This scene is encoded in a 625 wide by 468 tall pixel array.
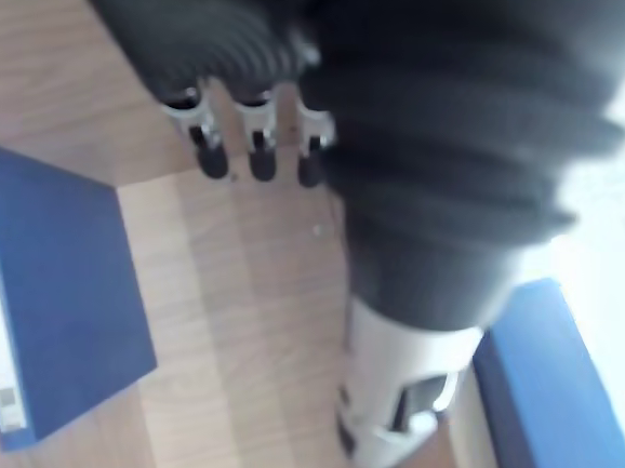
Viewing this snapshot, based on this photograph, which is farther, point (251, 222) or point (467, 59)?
point (251, 222)

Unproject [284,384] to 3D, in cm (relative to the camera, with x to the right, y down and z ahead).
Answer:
(-4.1, 22.0, 47.4)

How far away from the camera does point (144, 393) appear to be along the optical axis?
47.8 centimetres

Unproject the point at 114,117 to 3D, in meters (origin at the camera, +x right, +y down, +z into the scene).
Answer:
(-0.176, -0.104, 0.292)

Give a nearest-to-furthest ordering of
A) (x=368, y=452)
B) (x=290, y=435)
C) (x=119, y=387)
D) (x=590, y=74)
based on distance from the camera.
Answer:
(x=590, y=74), (x=368, y=452), (x=119, y=387), (x=290, y=435)

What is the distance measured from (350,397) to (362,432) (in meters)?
0.012

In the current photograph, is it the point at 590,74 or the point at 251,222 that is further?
the point at 251,222

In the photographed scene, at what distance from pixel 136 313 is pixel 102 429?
0.146 metres

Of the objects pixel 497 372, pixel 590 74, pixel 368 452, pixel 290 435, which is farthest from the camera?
pixel 290 435

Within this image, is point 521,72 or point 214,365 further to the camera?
point 214,365

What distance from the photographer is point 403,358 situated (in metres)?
0.061

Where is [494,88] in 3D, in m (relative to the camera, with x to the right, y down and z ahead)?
(0.022, -0.017, 0.040)

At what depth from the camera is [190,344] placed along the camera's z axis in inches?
18.95

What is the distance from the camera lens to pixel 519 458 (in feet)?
0.453

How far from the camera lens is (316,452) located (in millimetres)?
465

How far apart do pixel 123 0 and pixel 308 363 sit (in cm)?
48.0

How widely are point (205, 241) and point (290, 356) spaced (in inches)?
8.35

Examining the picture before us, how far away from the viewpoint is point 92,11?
0.584 feet

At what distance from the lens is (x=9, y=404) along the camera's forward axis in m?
0.254

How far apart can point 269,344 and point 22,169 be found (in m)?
0.354

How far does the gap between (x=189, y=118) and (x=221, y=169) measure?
4.2 centimetres

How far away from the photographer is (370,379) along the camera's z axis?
68 millimetres

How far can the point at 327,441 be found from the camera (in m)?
0.465
